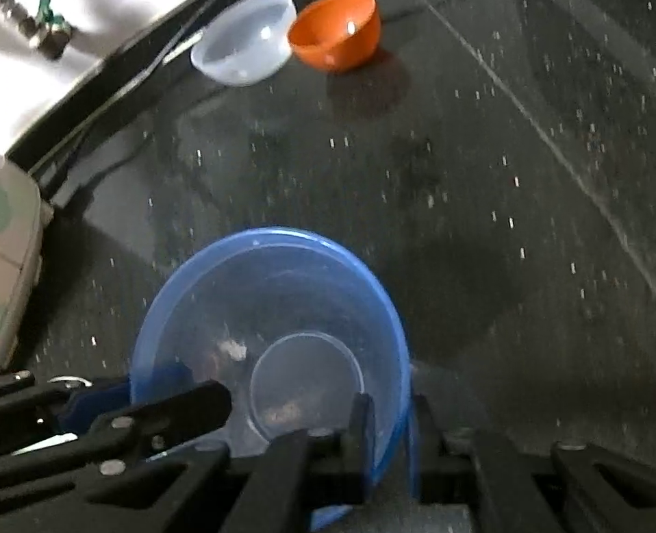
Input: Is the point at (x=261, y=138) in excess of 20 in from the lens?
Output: no
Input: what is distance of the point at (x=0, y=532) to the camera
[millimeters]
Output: 54 mm
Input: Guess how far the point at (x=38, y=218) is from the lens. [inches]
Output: 15.7 in
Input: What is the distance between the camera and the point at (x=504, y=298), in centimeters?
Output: 21.8 cm
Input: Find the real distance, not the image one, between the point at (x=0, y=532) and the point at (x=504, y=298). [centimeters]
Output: 20.6 cm
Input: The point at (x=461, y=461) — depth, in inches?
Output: 3.6 in
